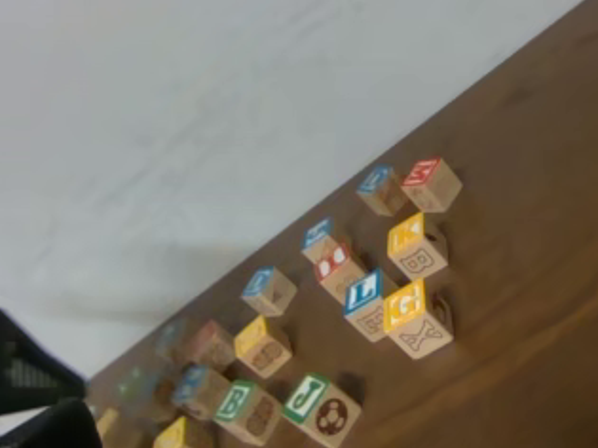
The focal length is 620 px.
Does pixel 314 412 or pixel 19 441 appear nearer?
pixel 19 441

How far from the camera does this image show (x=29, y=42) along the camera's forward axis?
0.58 meters

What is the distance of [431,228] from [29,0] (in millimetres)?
401

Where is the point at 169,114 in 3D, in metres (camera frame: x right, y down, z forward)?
(-0.119, -0.104, 0.605)

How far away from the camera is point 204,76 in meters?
0.58

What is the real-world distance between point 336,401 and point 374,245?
0.16 metres

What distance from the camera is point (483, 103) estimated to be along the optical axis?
536 mm

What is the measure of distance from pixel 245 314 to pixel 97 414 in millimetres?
198

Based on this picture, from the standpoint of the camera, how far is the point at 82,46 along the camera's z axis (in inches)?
22.71

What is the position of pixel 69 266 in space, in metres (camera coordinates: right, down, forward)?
(-0.239, 0.045, 0.694)

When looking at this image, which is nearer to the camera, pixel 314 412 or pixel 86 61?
pixel 314 412

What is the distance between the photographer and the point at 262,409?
0.43 m

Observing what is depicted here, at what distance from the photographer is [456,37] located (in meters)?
0.56

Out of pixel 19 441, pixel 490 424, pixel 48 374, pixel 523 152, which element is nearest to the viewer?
pixel 19 441

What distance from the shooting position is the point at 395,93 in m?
0.58

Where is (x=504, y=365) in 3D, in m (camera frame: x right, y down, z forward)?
(0.107, 0.074, 0.311)

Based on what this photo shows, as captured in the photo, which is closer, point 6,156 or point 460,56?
point 460,56

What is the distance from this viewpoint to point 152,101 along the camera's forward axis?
0.60m

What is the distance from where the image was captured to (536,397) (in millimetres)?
283

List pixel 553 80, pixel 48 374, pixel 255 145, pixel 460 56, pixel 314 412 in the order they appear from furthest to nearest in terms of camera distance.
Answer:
pixel 255 145 > pixel 460 56 > pixel 553 80 > pixel 48 374 > pixel 314 412

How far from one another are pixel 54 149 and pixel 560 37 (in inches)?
19.17

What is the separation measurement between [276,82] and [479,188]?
23.4cm

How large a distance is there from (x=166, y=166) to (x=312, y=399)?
0.34m
